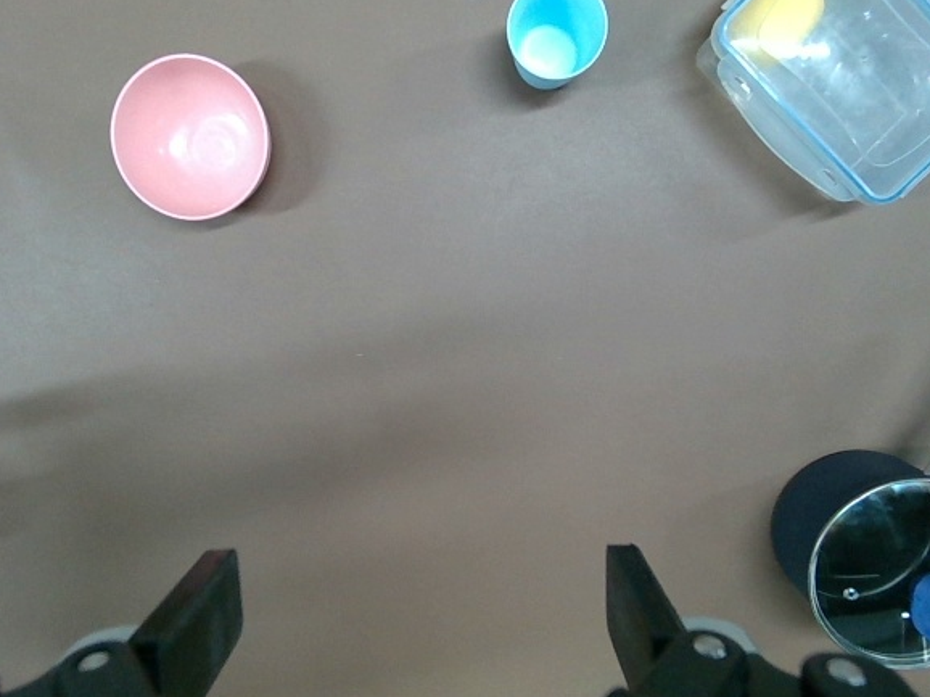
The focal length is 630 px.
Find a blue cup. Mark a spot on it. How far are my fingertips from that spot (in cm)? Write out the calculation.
Where the fingertips would meet: at (426, 554), depth ≈ 16.4 cm
Blue cup: at (557, 26), depth ≈ 53.8 cm
Forward = object depth − fingertip depth = 53.8 − 16.4 = 37.4 cm
Right of the fingertips ≈ 8.9 cm
Down from the fingertips ≈ -32.1 cm
Total distance = √(forward² + right² + down²) = √(37.4² + 8.9² + (-32.1)²) = 50.1 cm
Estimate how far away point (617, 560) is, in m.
0.140
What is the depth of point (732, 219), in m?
0.564
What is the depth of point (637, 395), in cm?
59.2
